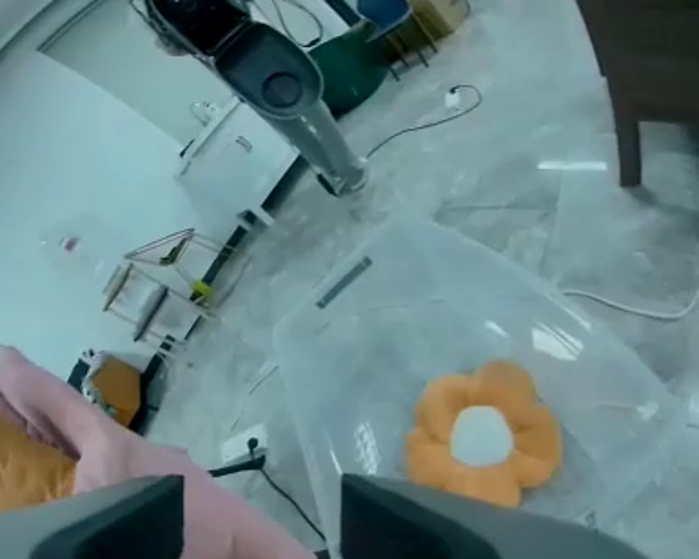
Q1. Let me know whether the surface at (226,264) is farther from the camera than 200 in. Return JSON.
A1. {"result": false}

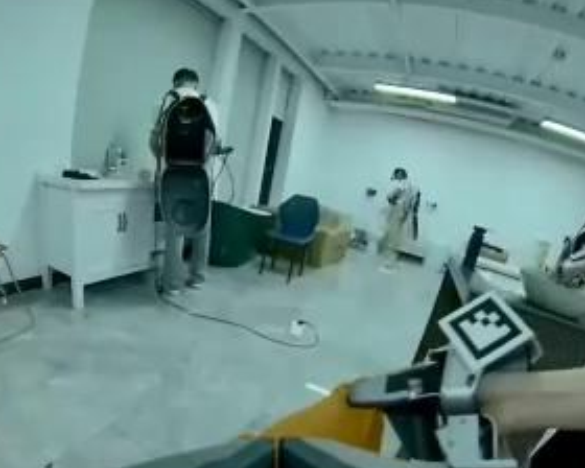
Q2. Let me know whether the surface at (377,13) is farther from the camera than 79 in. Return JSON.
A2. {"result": true}

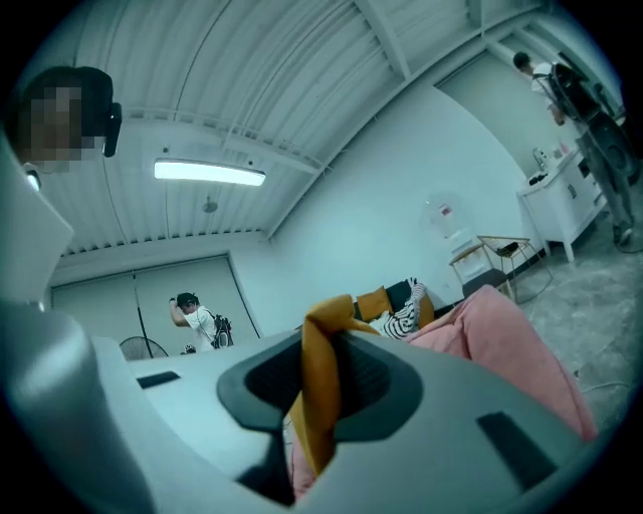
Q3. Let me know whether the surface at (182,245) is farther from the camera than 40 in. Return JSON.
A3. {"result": true}

